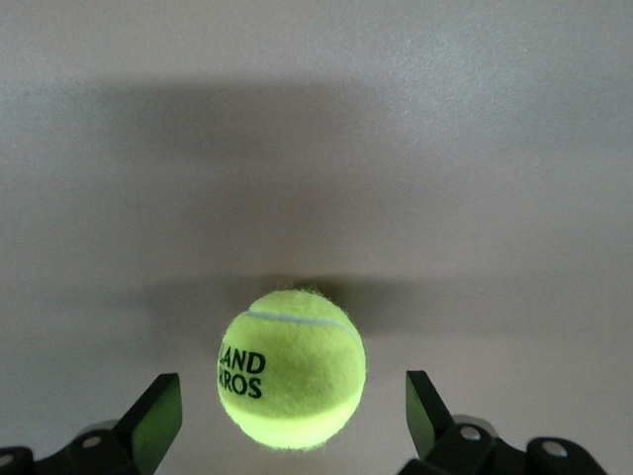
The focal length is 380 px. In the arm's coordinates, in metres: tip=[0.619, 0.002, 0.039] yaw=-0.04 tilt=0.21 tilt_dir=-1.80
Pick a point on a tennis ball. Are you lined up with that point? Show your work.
Tennis ball: pixel (291, 360)
Spot straight below the gripper: (293, 378)
Error right in the picture ≈ 0.000 m
Error up in the picture ≈ 0.015 m
Picture right, in the arm's axes = (cos(yaw), sin(yaw)) = (cos(-0.04), sin(-0.04)) = (0.999, -0.040)
Picture up, in the arm's axes = (-sin(yaw), cos(yaw)) = (0.040, 0.999)
Move = error right · picture right + error up · picture up = 0.000 · (0.999, -0.040) + 0.015 · (0.040, 0.999) = (0.001, 0.015) m
Target = tip + move = (0.619, 0.002) + (0.001, 0.015) = (0.620, 0.017) m
Length of the move = √(0.001² + 0.015²) = 0.015 m
Lined up (within 0.02 m)? 0.015 < 0.02, so yes
